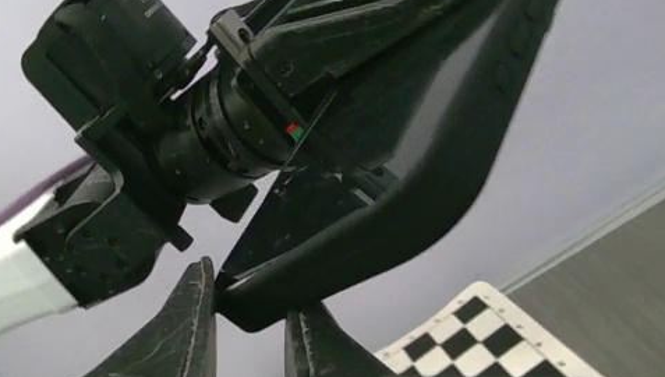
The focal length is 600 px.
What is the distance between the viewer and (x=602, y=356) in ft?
1.92

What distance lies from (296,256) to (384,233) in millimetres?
18

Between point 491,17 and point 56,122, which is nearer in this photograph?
point 491,17

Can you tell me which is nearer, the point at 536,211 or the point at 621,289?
the point at 621,289

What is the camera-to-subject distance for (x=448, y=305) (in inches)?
30.15

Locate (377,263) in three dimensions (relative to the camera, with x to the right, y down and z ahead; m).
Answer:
(0.008, 0.013, 0.107)

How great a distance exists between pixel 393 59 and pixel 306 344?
0.305 feet

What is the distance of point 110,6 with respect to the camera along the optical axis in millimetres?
256

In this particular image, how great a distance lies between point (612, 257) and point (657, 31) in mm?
266

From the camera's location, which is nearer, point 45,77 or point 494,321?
point 45,77

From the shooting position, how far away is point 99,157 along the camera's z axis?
0.897 ft

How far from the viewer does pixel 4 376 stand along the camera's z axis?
28.99 inches

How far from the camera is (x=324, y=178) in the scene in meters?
0.13

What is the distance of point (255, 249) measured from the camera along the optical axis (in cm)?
12.4

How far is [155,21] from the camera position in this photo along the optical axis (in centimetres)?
26.6

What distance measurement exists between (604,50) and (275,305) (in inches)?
28.10

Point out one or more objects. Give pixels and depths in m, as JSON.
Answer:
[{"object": "case", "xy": [413, 140], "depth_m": 0.114}]

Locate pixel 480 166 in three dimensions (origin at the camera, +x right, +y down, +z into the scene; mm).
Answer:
(26, -4, 110)
